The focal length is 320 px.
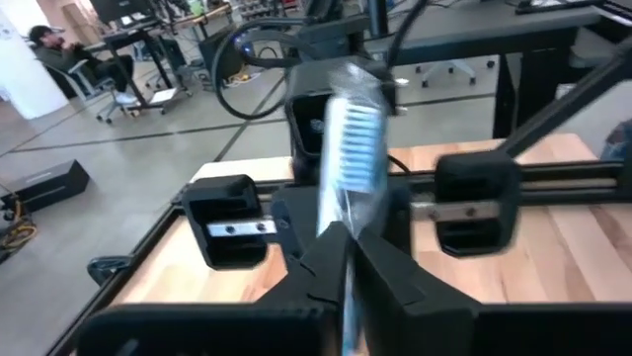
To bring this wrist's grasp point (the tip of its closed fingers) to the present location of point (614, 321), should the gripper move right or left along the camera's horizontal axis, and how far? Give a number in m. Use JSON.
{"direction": "right", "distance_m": 0.023}

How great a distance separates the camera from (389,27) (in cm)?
82.2

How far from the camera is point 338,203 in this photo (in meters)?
0.12

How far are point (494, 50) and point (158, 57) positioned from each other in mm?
4355

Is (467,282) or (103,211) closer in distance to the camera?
(467,282)

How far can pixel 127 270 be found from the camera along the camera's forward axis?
51.4cm

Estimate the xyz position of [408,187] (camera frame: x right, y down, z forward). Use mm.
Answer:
(47, 3, 170)

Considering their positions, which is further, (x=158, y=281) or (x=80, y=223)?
(x=80, y=223)

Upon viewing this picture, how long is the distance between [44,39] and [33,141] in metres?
1.30

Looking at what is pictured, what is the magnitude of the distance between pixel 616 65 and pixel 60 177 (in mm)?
3344

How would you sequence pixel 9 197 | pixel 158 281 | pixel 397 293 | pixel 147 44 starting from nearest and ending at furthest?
pixel 397 293
pixel 158 281
pixel 9 197
pixel 147 44

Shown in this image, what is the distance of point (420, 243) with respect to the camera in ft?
1.44

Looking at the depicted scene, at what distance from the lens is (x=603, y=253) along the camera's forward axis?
1.195 ft

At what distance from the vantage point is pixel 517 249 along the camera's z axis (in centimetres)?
39.5

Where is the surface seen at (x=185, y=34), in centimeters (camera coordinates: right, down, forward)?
(-183.3, -200.8, 435.1)

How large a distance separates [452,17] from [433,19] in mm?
46

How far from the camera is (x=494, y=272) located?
0.38 m

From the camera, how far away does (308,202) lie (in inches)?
6.63

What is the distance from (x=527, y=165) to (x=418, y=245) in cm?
22.0

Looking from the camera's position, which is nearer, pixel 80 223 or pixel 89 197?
pixel 80 223

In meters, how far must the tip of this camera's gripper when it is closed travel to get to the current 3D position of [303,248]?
0.05

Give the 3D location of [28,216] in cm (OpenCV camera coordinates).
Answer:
(-232.1, 28.1, 252.5)

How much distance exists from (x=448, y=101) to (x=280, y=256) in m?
2.41

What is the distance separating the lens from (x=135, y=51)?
12.976 ft

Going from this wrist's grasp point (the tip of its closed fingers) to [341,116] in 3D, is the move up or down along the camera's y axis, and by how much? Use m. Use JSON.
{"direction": "up", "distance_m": 0.042}

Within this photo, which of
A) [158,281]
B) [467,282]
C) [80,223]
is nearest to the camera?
[467,282]

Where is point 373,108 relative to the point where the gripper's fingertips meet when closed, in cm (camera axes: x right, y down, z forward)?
(1.0, -4.5, 0.6)
